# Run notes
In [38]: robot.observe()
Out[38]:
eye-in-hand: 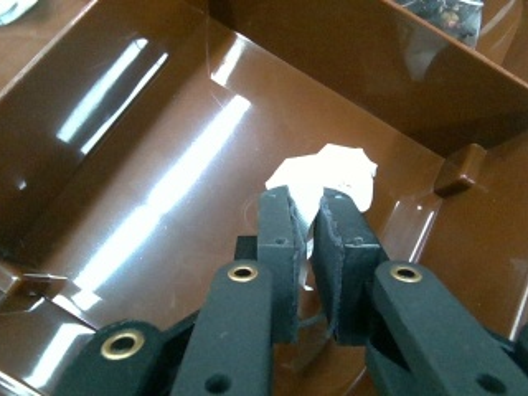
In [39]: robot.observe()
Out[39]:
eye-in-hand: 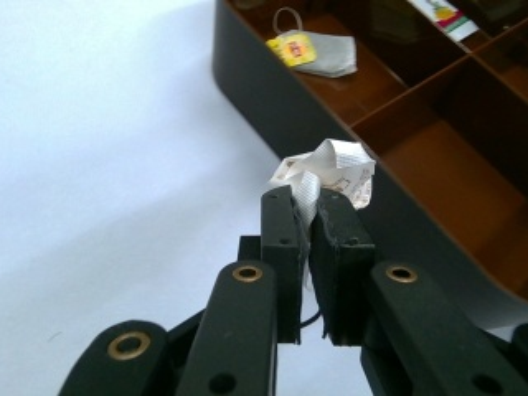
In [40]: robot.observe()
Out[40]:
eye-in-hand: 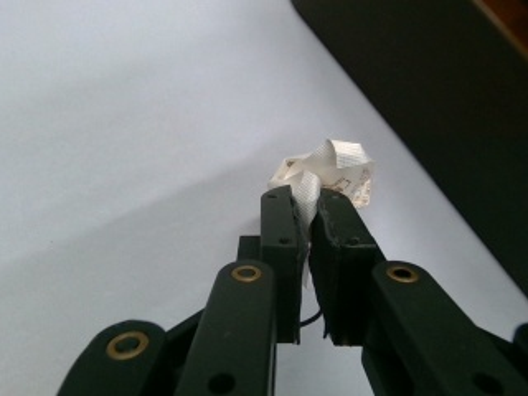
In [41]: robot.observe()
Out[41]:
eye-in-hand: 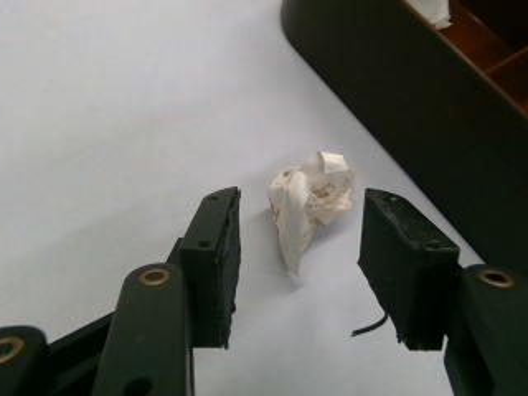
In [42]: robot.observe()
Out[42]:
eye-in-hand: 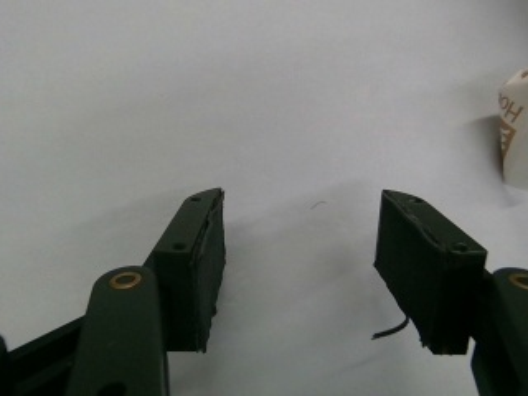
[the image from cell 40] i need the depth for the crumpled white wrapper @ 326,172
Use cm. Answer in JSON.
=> {"estimate_cm": 10.2}
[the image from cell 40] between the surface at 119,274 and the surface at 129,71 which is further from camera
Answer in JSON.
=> {"estimate": "surface at 129,71"}
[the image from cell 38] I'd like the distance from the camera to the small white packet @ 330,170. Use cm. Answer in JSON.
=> {"estimate_cm": 10.3}
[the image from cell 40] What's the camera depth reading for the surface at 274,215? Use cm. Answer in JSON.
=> {"estimate_cm": 8.7}
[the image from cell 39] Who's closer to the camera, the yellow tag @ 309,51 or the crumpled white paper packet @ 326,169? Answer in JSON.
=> {"estimate": "crumpled white paper packet"}
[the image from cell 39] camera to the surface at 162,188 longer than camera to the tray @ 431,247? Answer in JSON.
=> {"estimate": true}
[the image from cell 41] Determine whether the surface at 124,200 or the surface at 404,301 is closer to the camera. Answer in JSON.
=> {"estimate": "surface at 404,301"}
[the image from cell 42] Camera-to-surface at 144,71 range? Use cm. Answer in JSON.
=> {"estimate_cm": 13.9}
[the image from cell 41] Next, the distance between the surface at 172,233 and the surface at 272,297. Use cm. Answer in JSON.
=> {"estimate_cm": 4.9}
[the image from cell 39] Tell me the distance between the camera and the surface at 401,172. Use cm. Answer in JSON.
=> {"estimate_cm": 23.0}
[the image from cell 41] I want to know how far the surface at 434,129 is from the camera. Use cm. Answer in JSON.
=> {"estimate_cm": 14.6}
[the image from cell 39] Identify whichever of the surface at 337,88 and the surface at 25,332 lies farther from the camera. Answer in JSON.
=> {"estimate": "surface at 337,88"}
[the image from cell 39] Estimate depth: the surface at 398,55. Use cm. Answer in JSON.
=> {"estimate_cm": 25.8}
